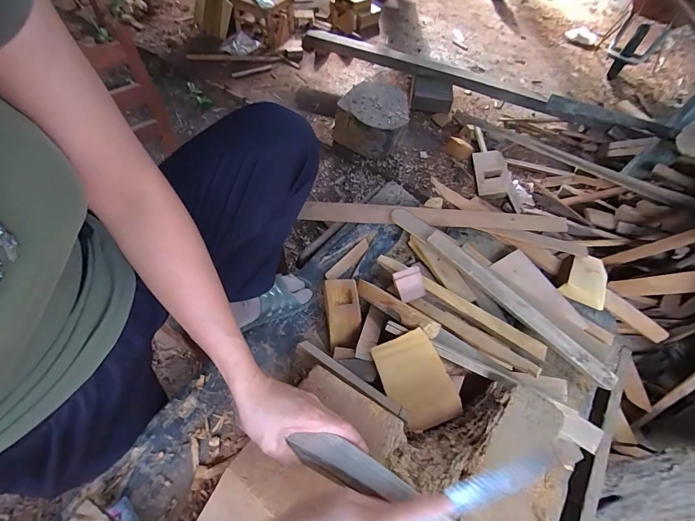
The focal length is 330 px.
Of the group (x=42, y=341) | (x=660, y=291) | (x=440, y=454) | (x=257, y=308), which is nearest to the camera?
(x=42, y=341)

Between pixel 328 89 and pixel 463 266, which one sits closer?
pixel 463 266

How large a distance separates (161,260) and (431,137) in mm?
1968

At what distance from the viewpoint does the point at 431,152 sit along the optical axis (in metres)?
1.854

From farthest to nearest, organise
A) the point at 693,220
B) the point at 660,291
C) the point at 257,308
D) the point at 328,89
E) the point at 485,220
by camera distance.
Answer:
1. the point at 328,89
2. the point at 693,220
3. the point at 660,291
4. the point at 485,220
5. the point at 257,308

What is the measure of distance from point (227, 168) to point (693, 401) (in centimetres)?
143.3

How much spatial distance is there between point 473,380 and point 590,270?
1.369ft

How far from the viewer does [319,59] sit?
2.269 m

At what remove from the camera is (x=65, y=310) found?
30.8 centimetres

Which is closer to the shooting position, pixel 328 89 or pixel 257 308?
pixel 257 308

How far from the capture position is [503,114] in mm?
2188

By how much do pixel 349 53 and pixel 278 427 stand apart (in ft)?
7.888

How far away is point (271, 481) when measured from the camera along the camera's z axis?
1.333 feet

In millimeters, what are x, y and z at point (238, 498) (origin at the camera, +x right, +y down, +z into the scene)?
(-133, 291, 403)

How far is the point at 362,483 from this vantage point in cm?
34.4

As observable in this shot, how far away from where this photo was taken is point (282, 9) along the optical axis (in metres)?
2.343

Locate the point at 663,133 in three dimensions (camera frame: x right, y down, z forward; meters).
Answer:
(1.323, -0.531, 1.382)

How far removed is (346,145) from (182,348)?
128.3cm

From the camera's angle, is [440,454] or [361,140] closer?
[440,454]

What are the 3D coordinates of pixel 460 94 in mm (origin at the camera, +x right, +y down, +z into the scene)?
(758, -1115, 2220)

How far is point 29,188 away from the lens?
0.627ft

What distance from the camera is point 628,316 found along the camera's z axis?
29.52 inches

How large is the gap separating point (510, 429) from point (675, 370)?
108.4 centimetres
